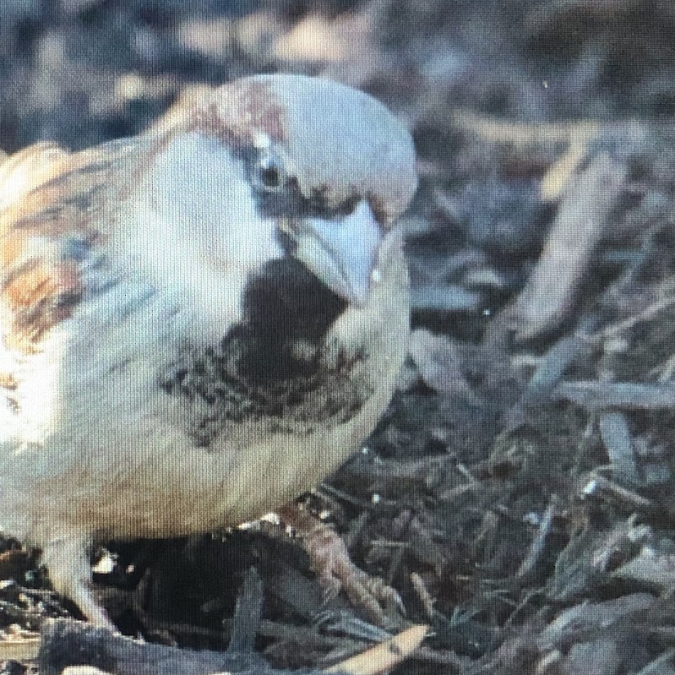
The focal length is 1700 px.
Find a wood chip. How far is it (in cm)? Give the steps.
Location: (568, 247)
Opposite edges: (524, 340), (611, 158)
Size in the image = √((611 - 524)² + (340 - 158)²) = 202 px
Physical size ≈ 3.5 cm
Depth = focal length · physical size / size in the image = 1700 · 3.5 / 202 = 29.5 cm
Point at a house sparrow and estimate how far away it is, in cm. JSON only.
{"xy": [146, 307], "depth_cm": 25.6}
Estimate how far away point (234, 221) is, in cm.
25.0
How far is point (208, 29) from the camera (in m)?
0.272
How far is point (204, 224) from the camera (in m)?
0.255
